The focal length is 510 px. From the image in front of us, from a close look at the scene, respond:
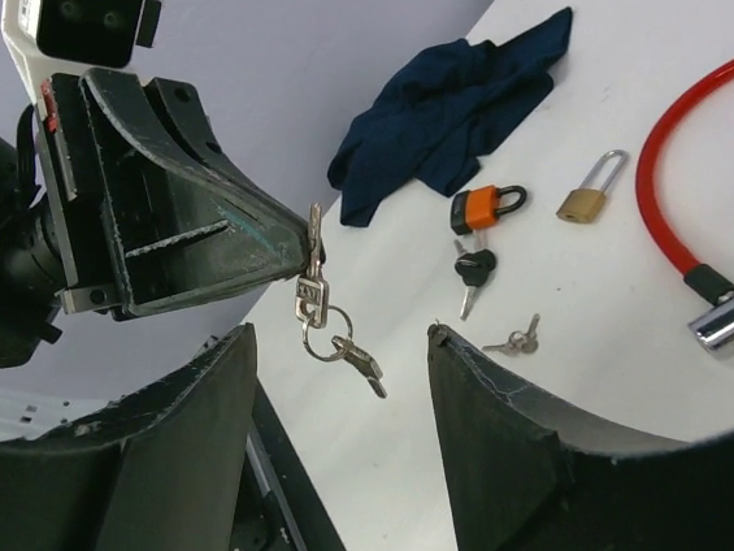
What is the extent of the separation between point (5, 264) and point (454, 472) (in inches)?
10.01

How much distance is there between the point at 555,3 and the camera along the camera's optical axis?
632mm

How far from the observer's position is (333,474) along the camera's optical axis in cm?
44.5

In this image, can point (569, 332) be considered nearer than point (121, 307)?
No

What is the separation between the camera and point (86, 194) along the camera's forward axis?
190 millimetres

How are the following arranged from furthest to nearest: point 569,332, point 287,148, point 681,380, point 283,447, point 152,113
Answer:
point 287,148 → point 283,447 → point 569,332 → point 681,380 → point 152,113

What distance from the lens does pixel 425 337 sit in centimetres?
46.2

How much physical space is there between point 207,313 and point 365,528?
1.605ft

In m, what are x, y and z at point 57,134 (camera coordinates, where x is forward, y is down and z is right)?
(0.191, -0.055, -0.120)

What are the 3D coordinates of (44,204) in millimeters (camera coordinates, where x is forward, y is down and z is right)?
(230, -33, -151)

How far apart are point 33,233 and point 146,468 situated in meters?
0.218

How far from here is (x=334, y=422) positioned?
48.1 centimetres

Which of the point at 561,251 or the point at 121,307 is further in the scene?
the point at 561,251

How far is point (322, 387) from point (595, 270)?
28.6cm

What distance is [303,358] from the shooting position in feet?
1.907

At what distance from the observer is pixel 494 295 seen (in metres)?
0.432

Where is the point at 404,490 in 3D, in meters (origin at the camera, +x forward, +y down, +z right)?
(0.385, 0.163, 0.028)

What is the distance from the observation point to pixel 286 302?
68.3cm

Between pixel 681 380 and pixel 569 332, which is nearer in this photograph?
pixel 681 380

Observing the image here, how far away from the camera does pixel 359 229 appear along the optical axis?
65.5 cm

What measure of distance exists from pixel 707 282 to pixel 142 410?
31.9 cm

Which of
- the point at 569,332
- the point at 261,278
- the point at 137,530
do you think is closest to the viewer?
the point at 137,530

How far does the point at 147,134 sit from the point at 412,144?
0.451 m
